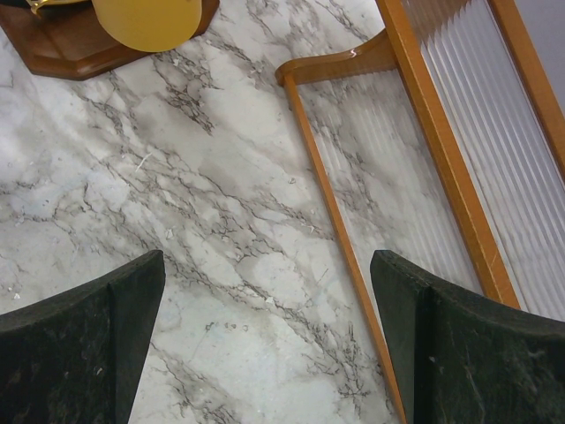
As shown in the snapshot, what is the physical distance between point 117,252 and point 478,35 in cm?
40.9

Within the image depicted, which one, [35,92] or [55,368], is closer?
[55,368]

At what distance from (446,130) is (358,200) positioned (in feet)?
0.526

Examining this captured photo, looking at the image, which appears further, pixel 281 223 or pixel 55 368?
pixel 281 223

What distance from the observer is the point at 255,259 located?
14.43 inches

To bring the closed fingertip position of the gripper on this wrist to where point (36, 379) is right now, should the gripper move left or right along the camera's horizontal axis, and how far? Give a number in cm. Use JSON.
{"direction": "left", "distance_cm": 4.3}

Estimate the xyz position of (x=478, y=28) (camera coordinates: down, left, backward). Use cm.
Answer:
(-18.0, -19.0, -33.5)

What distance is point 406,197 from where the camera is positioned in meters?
0.433

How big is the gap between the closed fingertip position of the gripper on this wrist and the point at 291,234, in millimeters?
234

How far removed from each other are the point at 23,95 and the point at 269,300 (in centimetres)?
31.6

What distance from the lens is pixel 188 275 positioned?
345 mm

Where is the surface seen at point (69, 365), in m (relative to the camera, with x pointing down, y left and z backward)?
(0.036, 0.051, -0.081)

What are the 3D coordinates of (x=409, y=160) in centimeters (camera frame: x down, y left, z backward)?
(-6.8, -16.0, -44.5)

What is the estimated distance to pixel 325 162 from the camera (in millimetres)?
412

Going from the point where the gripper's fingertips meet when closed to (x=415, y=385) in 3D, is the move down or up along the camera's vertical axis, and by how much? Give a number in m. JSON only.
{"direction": "down", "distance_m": 0.033}

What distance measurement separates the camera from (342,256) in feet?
1.287

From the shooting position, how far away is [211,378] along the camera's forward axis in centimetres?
33.2

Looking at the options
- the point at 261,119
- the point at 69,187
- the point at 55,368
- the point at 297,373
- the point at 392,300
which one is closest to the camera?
the point at 55,368

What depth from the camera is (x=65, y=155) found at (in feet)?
1.098

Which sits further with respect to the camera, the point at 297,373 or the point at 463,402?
the point at 297,373

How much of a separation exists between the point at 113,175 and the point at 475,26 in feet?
1.270

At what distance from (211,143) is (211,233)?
0.099 m

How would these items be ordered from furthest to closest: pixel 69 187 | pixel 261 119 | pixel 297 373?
1. pixel 261 119
2. pixel 297 373
3. pixel 69 187

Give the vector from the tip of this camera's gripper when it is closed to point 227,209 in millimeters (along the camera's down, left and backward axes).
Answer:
(-22, 53, -219)

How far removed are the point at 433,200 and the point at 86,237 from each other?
396 millimetres

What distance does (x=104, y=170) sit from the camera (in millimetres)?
342

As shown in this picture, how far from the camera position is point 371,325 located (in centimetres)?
37.1
